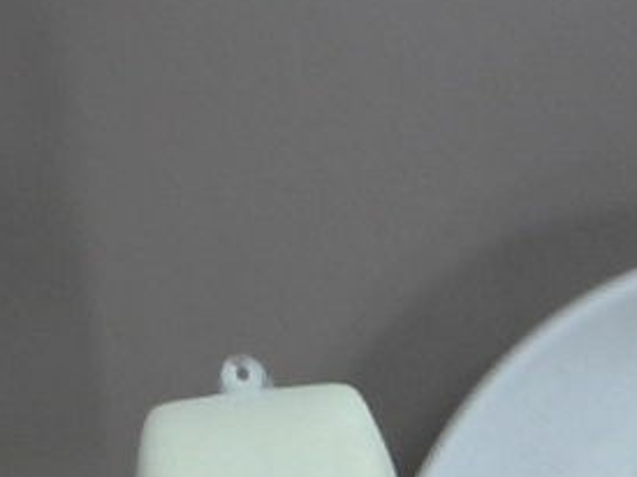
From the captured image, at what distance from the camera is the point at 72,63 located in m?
0.26

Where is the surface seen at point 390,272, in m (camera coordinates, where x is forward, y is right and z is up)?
(0.266, 0.017, -0.008)

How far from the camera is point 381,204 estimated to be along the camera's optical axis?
0.27 m

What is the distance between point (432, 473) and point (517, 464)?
0.078ft

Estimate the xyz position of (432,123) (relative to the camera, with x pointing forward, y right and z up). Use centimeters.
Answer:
(27.3, 2.8, 2.9)

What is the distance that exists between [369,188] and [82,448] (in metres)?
0.09

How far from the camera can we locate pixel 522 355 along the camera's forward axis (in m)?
0.26

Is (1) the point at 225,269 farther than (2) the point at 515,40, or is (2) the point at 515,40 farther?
(2) the point at 515,40

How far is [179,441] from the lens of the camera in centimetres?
12.9

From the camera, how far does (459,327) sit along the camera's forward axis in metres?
0.27

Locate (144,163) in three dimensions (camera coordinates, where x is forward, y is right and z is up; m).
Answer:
(0.257, -0.042, 0.018)

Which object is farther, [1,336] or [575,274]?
[575,274]

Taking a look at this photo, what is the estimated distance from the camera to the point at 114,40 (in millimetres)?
258

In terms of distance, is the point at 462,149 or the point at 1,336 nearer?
the point at 1,336

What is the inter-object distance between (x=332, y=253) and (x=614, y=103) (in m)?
0.09

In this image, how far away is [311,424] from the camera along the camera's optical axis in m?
0.13

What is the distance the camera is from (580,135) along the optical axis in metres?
0.28

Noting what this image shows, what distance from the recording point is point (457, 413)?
0.873ft

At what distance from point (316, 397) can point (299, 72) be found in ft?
0.47

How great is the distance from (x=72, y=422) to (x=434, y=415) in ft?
0.28

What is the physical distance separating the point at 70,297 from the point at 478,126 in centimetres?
11.0
